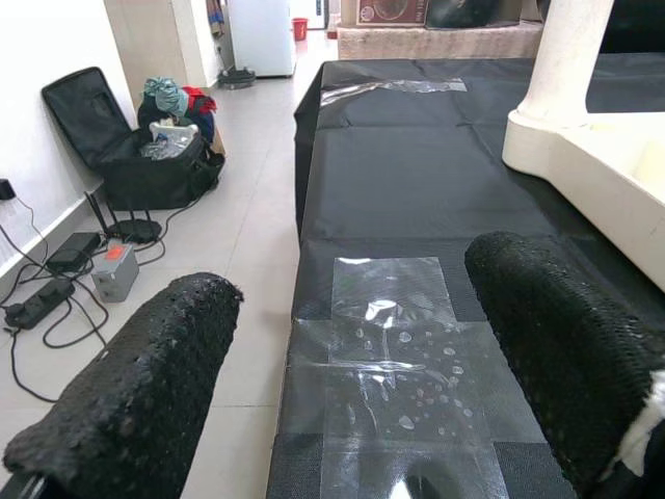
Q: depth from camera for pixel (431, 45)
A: 1183 mm
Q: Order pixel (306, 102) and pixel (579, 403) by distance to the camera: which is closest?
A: pixel (579, 403)
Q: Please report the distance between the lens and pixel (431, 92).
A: 542 mm
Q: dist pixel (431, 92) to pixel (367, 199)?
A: 293 mm
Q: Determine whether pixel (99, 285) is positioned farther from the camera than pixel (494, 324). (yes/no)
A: yes
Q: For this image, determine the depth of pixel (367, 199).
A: 320 mm
